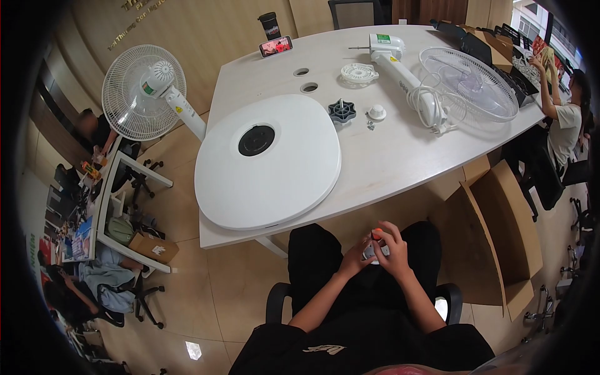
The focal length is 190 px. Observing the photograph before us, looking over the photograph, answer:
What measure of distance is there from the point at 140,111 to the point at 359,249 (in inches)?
40.35

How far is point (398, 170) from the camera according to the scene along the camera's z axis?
0.407 meters

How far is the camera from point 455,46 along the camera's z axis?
2.233 ft

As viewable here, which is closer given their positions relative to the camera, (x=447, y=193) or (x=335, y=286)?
(x=335, y=286)

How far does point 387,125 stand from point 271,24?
708 mm

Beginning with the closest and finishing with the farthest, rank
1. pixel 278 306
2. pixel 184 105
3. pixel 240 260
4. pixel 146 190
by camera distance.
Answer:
pixel 278 306 < pixel 184 105 < pixel 240 260 < pixel 146 190

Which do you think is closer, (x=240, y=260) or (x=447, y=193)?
(x=447, y=193)

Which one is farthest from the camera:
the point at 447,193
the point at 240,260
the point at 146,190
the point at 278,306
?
the point at 146,190

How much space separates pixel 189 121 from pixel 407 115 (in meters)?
0.797

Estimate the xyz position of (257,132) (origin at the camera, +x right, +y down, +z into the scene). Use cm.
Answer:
(-13.7, -11.1, 48.9)

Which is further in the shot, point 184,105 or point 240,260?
point 240,260

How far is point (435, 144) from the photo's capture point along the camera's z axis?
16.43 inches

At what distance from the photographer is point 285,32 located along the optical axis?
1329 millimetres

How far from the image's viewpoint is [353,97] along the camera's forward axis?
544mm

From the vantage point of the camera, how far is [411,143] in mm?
435

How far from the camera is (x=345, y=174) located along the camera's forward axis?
0.424m

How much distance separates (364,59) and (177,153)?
1.819 meters

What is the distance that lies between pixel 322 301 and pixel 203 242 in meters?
0.349

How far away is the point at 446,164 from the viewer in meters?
0.388

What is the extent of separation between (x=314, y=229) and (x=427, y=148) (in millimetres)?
519

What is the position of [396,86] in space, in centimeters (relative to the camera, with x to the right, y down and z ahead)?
(28.4, -28.4, 53.3)

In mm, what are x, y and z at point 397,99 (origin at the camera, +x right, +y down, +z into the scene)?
(265, -224, 508)

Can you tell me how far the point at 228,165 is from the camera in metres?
0.447
